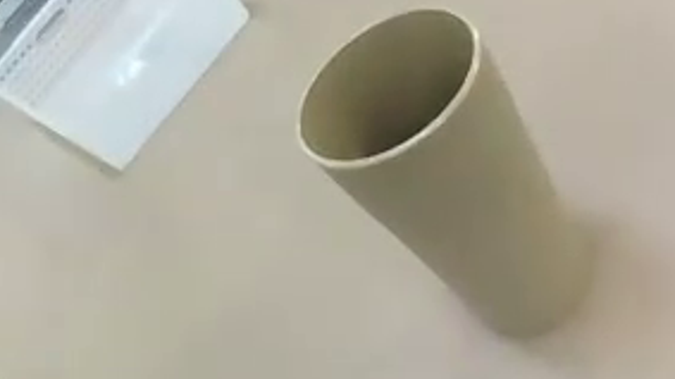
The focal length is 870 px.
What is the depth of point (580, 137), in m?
0.464
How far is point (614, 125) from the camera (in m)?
0.453
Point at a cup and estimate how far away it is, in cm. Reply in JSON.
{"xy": [444, 172], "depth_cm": 32.3}
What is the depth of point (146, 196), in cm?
72.1
